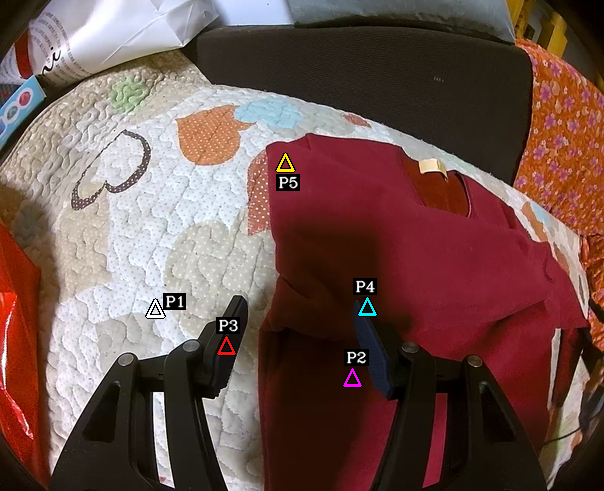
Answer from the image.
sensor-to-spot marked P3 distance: 8 cm
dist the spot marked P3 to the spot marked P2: 9 cm
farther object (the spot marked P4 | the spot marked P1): the spot marked P1
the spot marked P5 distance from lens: 18 cm
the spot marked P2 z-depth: 13 cm
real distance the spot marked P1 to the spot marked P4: 14 cm
